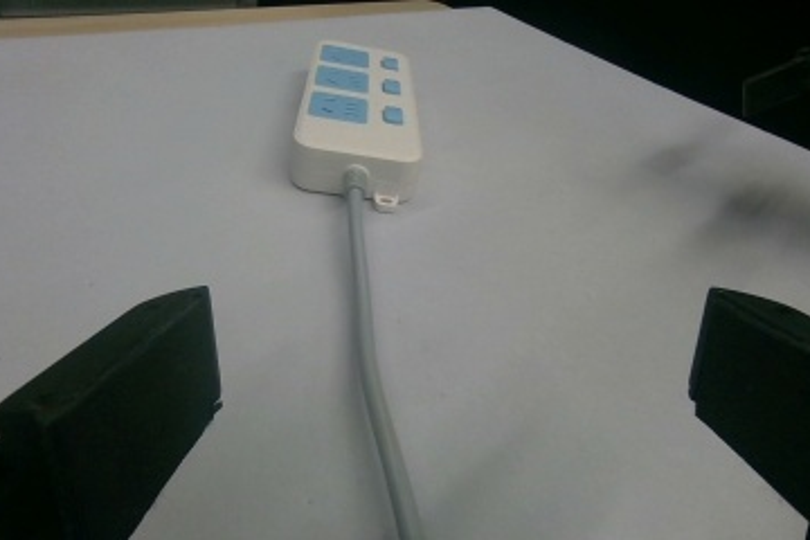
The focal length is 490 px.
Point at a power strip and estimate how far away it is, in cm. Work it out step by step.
Location: (358, 142)
Endpoints: (298, 113), (419, 137)
Size in the image = √((419 - 298)² + (137 - 113)²) = 123 px
Physical size ≈ 7.1 cm
Depth = focal length · physical size / size in the image = 490 · 7.1 / 123 = 28.3 cm
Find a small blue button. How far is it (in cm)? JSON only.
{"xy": [390, 113], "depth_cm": 29.7}
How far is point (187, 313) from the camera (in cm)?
7.8
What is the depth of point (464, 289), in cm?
24.3
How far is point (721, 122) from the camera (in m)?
0.50
